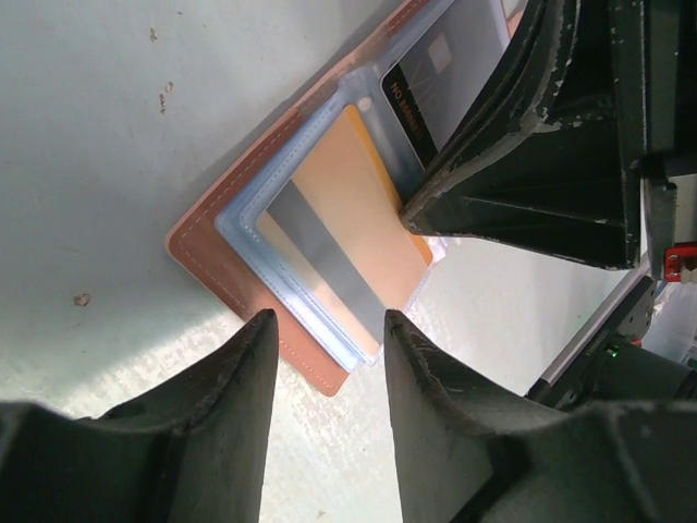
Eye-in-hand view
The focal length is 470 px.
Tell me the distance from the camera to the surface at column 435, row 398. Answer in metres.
0.078
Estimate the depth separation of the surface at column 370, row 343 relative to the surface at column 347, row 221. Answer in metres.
0.027
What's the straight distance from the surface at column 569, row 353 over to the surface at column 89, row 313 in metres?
0.350
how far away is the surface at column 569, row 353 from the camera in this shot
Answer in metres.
0.370
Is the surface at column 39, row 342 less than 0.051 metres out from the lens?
no
